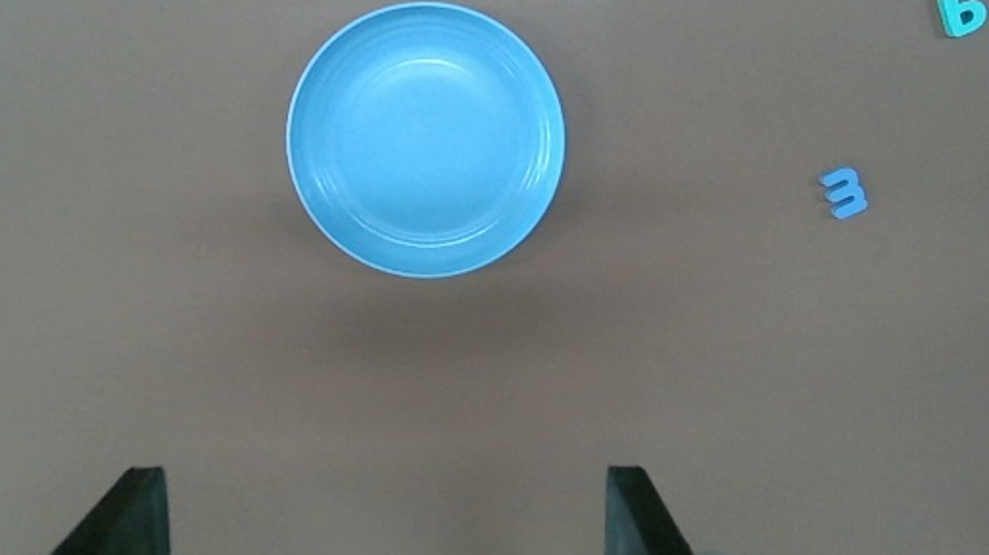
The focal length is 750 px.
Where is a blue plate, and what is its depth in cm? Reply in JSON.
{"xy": [423, 135], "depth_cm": 54.7}
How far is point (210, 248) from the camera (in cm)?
57.7
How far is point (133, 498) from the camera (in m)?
0.13
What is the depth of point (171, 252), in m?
0.58
